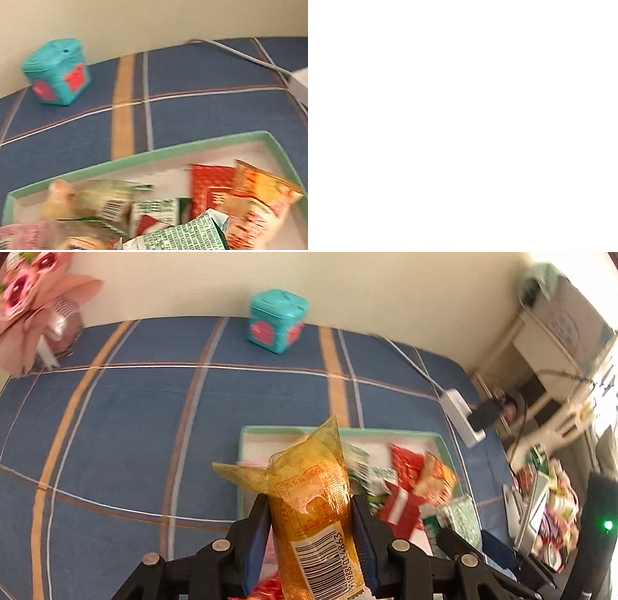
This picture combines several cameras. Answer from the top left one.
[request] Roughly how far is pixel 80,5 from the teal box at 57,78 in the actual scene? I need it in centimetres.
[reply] 14.6 centimetres.
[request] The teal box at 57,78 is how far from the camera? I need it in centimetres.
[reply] 37.6 centimetres.
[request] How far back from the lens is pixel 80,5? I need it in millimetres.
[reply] 422 millimetres.
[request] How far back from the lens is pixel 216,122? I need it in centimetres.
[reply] 32.0 centimetres.
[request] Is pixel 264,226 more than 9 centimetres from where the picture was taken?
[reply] Yes.
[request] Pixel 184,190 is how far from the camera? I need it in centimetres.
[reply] 25.9 centimetres.
